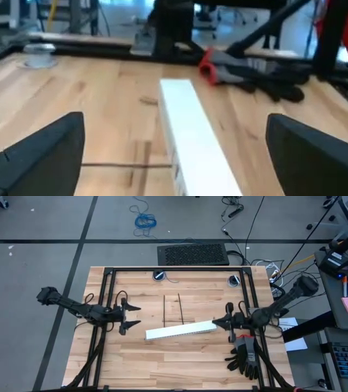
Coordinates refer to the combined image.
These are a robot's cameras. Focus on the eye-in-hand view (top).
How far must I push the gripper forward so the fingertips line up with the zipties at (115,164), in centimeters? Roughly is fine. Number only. 22
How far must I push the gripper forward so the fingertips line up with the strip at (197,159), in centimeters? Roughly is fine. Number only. 18
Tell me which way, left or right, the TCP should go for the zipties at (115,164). left
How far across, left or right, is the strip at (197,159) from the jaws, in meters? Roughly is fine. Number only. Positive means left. -0.04
